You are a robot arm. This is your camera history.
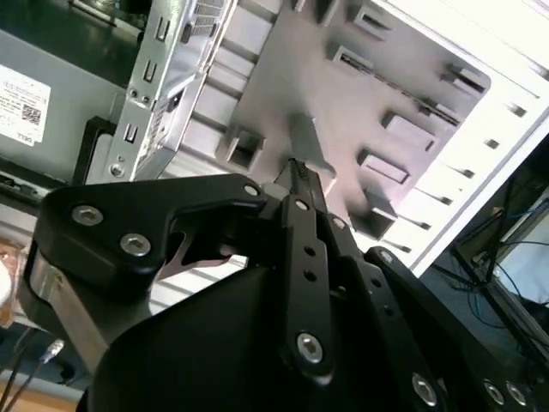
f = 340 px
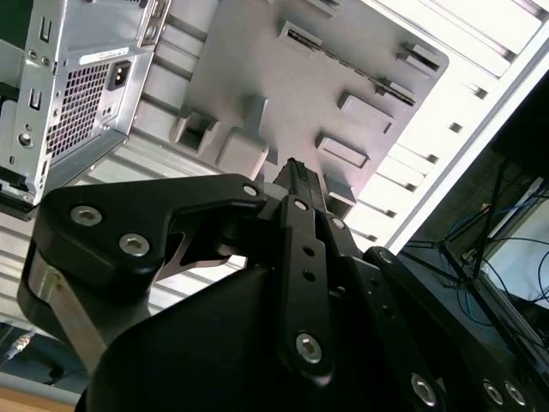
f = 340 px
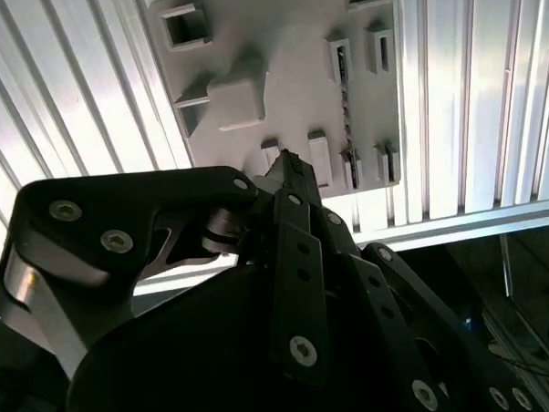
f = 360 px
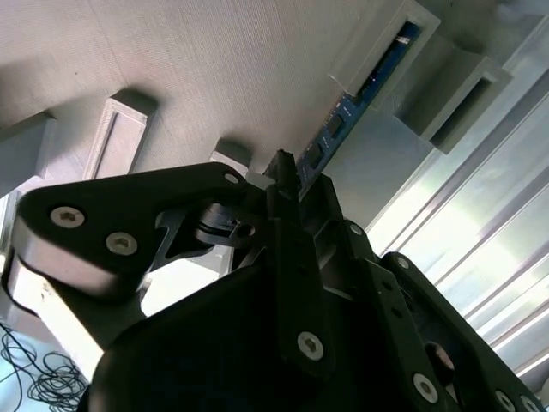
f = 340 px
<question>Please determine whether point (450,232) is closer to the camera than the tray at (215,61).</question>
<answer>No</answer>
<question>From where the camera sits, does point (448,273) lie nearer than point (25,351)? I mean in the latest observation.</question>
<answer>Yes</answer>
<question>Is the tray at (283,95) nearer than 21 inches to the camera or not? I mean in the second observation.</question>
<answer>Yes</answer>
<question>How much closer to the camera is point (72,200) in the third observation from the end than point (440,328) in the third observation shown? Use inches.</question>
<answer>0.9</answer>
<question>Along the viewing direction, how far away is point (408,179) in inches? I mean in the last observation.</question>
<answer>6.6</answer>
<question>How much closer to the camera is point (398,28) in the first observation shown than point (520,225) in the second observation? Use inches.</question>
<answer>34.3</answer>
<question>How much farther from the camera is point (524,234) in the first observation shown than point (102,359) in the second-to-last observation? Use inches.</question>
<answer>45.1</answer>
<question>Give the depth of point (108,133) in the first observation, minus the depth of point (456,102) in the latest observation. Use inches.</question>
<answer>2.8</answer>
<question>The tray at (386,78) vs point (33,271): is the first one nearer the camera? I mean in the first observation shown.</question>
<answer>No</answer>
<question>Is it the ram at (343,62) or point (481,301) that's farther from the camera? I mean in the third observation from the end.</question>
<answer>point (481,301)</answer>
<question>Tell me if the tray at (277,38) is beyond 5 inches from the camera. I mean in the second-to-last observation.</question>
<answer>Yes</answer>
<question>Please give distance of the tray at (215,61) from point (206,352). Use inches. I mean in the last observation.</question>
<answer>4.5</answer>
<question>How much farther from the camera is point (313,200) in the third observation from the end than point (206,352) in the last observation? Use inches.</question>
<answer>3.2</answer>
